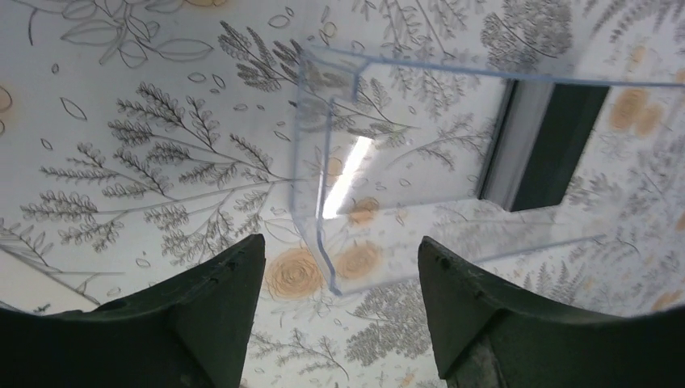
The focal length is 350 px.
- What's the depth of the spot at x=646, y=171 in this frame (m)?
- 0.331 m.
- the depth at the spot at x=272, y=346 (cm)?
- 23.2 cm.
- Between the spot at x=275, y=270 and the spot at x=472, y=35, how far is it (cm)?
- 17.2 cm.
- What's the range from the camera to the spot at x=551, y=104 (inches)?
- 7.8 in.
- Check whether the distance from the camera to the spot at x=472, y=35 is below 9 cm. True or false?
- False.
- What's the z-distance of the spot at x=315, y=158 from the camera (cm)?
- 18.2 cm.
